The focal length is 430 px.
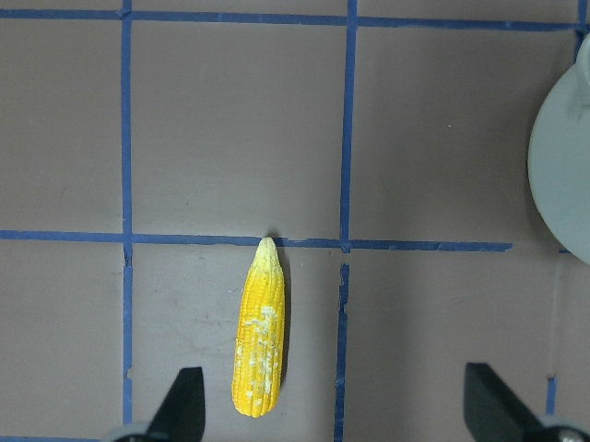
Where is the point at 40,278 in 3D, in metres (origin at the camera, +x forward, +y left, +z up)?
(0.477, 0.287, -0.062)

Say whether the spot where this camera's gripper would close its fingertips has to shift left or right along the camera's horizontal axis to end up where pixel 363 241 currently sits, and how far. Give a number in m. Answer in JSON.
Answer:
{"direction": "right", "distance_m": 0.061}

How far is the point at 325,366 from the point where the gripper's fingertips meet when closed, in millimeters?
341

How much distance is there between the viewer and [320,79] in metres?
0.459

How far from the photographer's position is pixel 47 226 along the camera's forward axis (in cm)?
47.2

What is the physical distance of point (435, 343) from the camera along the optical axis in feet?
1.574

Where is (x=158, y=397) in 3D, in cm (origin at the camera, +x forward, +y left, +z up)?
(48.7, 15.9, -19.9)

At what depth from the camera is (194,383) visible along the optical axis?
134 mm

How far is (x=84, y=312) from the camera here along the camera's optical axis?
479mm

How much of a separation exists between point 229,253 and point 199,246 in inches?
1.32

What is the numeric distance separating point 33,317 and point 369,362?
38.1 centimetres

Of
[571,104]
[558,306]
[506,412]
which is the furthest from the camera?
[558,306]

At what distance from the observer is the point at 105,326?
1.577 feet

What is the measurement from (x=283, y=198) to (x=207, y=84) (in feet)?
0.483

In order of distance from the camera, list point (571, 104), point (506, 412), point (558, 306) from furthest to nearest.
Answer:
point (558, 306)
point (571, 104)
point (506, 412)

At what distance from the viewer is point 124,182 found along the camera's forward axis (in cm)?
46.9

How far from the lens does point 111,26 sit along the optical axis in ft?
1.496

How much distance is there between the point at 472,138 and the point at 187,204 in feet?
1.045

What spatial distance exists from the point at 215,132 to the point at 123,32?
0.143 metres

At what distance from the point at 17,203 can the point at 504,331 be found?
1.834 ft

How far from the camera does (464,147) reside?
0.464 metres

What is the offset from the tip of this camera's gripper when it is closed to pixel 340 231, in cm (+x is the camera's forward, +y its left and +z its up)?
(31.2, -3.5, 4.8)

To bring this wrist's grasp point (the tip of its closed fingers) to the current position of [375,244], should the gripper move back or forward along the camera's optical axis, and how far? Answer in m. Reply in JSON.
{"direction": "forward", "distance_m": 0.312}

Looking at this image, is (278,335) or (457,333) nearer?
(278,335)

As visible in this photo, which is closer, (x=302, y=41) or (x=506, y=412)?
(x=506, y=412)

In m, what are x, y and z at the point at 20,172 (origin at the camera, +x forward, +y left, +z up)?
(0.468, 0.304, 0.055)
